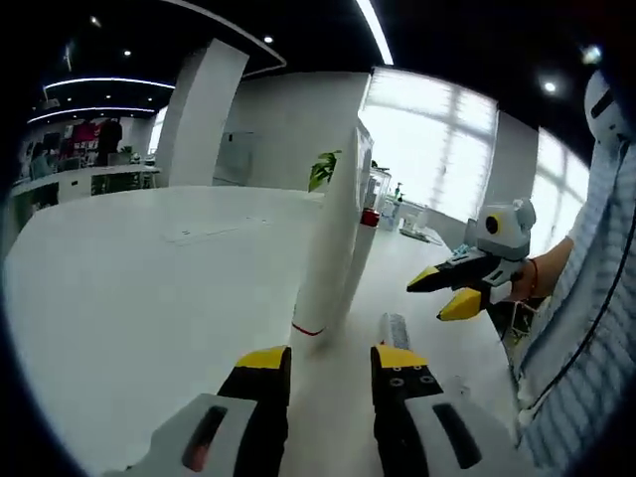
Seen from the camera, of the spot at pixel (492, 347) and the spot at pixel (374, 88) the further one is the spot at pixel (374, 88).
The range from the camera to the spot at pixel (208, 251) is 11.5 in.
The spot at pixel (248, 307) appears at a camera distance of 8.2 in.
